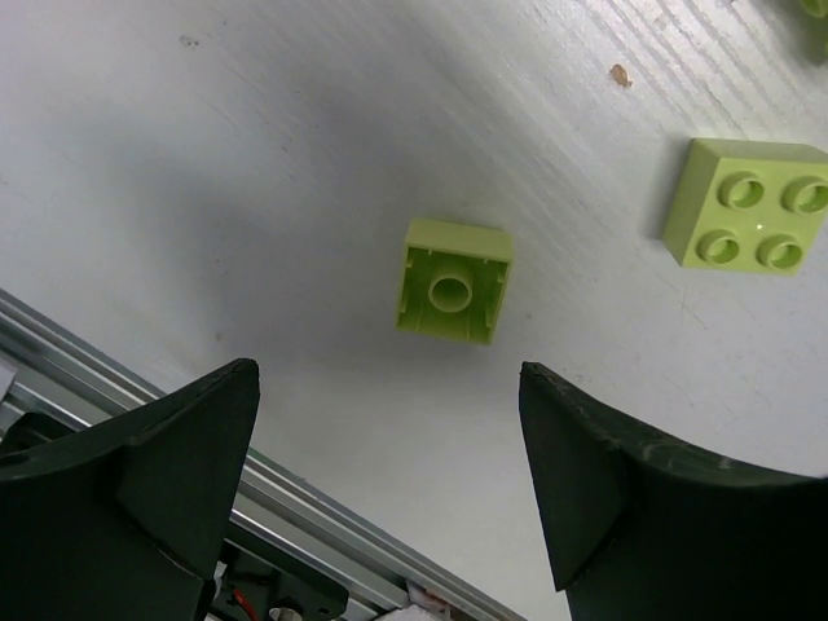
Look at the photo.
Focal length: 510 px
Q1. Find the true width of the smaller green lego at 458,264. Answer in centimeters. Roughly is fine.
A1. 3

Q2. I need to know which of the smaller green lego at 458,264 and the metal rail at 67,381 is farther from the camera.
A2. metal rail

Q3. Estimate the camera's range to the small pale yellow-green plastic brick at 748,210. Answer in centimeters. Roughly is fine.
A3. 13

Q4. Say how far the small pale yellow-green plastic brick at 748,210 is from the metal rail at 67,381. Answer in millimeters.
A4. 264

